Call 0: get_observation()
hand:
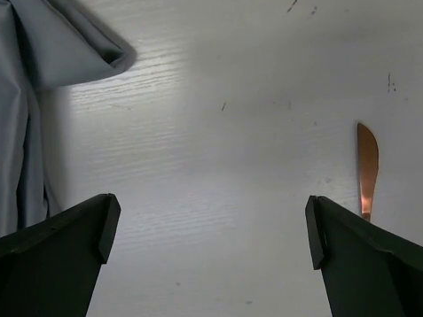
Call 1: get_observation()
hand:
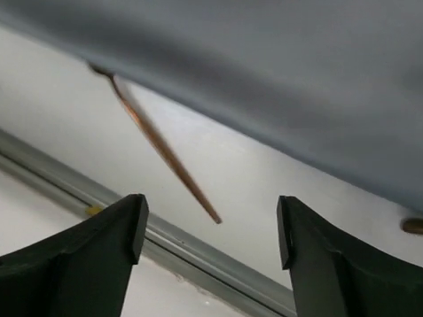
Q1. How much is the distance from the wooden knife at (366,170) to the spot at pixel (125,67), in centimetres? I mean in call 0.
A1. Roughly 19.1 cm.

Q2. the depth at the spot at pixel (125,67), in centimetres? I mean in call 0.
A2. Roughly 24.3 cm.

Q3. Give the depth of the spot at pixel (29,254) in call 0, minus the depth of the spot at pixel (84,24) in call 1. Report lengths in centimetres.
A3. -19.0 cm.

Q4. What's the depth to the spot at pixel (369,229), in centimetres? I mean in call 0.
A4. Roughly 10.0 cm.

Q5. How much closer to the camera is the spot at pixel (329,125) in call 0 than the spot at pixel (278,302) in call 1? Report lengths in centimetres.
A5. 6.7 cm.

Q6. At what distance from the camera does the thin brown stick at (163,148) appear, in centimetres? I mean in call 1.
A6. Roughly 30.1 cm.

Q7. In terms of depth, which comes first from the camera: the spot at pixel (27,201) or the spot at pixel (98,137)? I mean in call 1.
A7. The spot at pixel (98,137).

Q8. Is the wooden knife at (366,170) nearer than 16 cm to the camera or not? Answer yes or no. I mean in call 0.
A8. No.

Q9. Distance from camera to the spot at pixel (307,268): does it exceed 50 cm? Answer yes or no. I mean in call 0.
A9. No.

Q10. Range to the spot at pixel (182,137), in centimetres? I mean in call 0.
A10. Roughly 25.8 cm.

